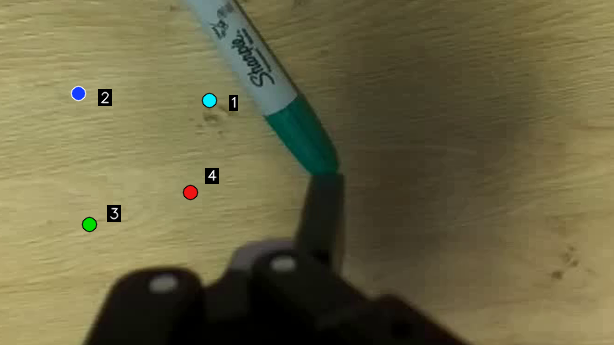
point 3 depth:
40.6cm
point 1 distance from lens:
37.3cm
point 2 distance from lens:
36.7cm
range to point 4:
40.0cm
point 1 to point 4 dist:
5.9cm
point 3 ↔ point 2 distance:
8.1cm
